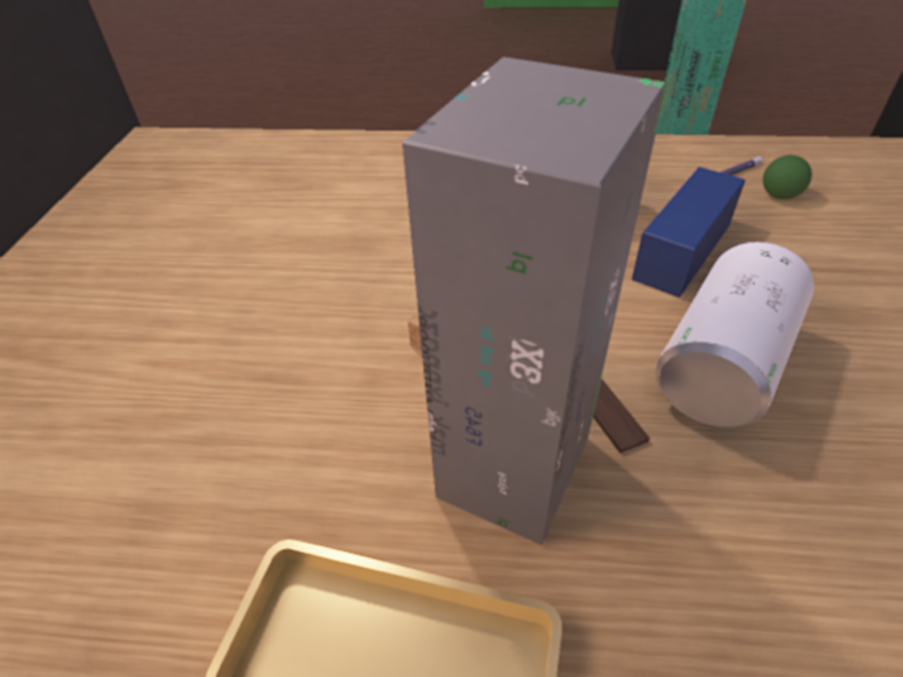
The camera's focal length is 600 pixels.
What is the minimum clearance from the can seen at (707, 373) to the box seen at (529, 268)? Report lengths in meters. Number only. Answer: 0.051
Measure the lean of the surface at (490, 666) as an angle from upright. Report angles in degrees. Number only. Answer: 90
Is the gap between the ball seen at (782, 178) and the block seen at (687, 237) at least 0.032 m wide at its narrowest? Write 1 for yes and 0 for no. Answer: 1
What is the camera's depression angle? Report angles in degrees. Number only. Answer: 45
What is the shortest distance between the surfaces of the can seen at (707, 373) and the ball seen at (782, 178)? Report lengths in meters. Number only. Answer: 0.161
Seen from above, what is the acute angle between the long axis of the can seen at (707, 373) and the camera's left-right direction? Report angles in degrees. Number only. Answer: 56
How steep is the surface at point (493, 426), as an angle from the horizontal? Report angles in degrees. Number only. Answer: 90
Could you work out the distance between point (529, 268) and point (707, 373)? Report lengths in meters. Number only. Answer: 0.196
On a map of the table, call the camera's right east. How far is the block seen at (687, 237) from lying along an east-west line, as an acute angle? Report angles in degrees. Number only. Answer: 54
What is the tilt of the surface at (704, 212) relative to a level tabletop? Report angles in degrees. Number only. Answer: 0
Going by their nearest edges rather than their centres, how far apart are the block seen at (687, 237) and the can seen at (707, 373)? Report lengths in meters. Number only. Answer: 0.015
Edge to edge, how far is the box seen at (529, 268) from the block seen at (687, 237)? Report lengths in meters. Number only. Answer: 0.158
